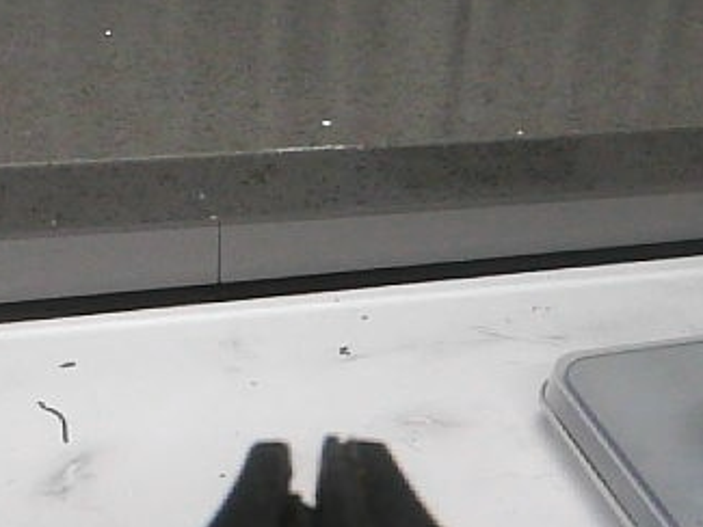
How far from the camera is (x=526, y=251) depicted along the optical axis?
0.655 metres

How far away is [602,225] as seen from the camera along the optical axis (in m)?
0.660

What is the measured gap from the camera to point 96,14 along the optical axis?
734 millimetres

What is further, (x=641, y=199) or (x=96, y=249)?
(x=641, y=199)

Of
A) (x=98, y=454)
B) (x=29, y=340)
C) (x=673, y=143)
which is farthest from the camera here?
(x=673, y=143)

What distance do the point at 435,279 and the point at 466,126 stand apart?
101 mm

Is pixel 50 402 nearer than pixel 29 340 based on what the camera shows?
Yes

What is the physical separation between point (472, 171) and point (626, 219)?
119mm

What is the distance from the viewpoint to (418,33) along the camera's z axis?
2.425ft

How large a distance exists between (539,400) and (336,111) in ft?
0.666

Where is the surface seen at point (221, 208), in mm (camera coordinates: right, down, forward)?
(-71, -30, 575)

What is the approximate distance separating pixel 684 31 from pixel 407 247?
299mm

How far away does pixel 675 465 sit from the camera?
457 millimetres

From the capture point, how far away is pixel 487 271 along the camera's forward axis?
0.661 m

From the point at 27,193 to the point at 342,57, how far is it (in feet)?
0.793

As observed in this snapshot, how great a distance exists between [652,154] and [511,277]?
10.9cm

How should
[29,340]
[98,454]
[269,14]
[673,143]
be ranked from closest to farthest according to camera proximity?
[98,454] → [29,340] → [673,143] → [269,14]

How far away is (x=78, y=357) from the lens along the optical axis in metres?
0.556

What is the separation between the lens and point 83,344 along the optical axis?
0.568m

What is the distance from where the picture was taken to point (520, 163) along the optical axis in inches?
23.93

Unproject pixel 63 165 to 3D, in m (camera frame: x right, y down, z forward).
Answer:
(-0.147, -0.050, 0.540)

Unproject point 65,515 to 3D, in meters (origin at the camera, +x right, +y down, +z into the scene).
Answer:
(-0.124, 0.110, 0.458)

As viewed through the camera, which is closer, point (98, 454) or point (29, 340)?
point (98, 454)
